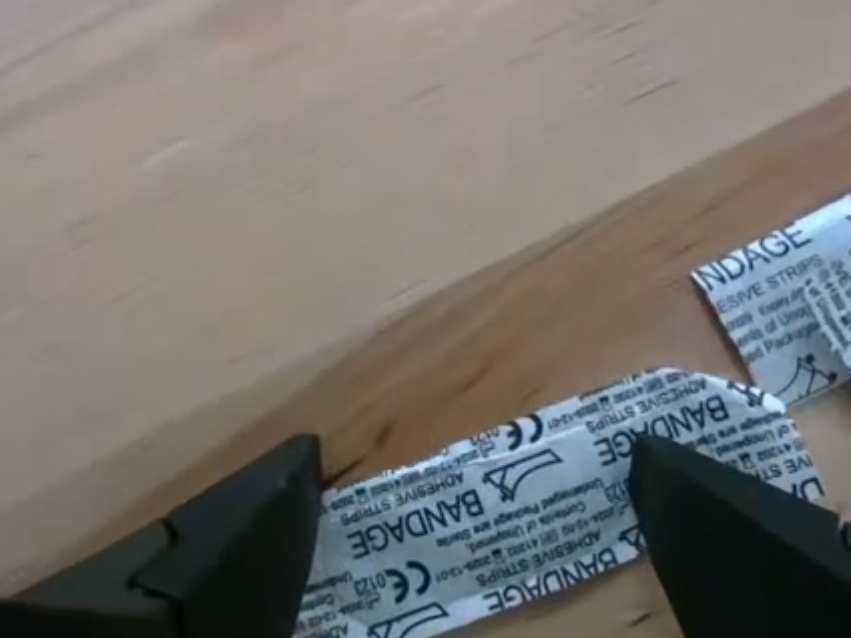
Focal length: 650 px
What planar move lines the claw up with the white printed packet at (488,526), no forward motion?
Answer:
0.2 cm to the right / 0.7 cm down
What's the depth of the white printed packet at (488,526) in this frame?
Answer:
roughly 10.5 cm
